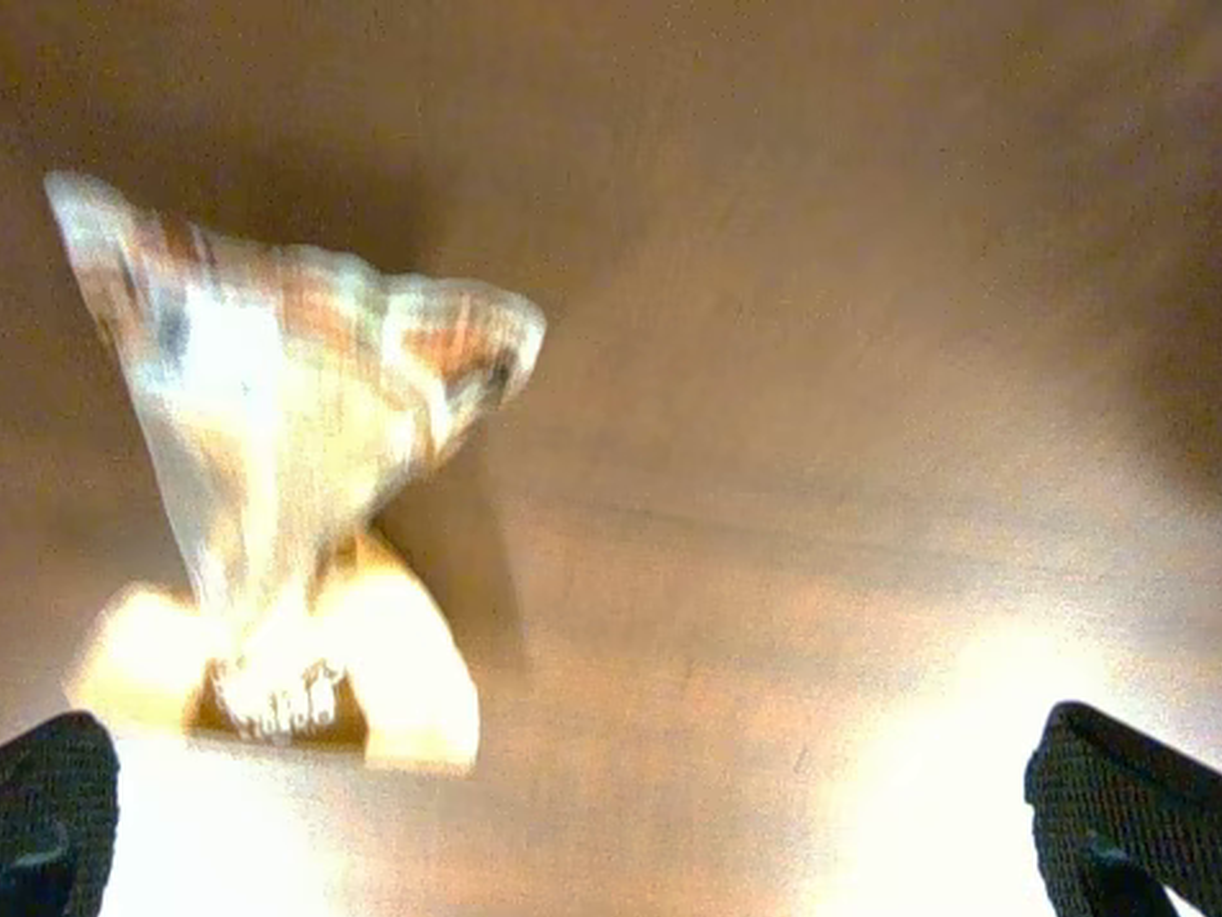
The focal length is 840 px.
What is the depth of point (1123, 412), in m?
0.33
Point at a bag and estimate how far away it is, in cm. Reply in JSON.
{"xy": [291, 491], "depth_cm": 27.3}
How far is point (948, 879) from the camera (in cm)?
37.7
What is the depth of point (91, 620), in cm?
35.2
